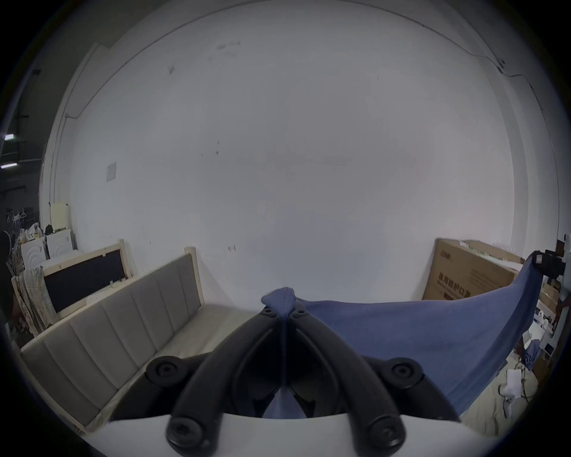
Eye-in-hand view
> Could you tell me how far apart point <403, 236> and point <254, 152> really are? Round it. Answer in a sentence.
The vector from point <403, 236> to point <254, 152> has a length of 95 centimeters.
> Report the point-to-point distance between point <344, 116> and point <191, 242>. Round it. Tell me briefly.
Point <344, 116> and point <191, 242> are 116 centimeters apart.
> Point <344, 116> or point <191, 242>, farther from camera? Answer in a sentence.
Comparing how far point <344, 116> and point <191, 242> are from the camera, the farther is point <191, 242>.
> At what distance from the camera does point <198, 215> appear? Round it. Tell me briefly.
The scene depth at point <198, 215> is 93 centimeters.
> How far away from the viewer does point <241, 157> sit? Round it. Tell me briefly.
Measured from the camera, point <241, 157> is 84 centimeters away.
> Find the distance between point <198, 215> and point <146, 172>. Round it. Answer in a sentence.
Measured point to point, point <198, 215> and point <146, 172> are 60 centimeters apart.
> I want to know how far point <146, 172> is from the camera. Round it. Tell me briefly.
The distance from the camera to point <146, 172> is 92 centimeters.
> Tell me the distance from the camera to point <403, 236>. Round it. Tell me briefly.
Along the camera's viewing axis, point <403, 236> is 82 centimeters out.
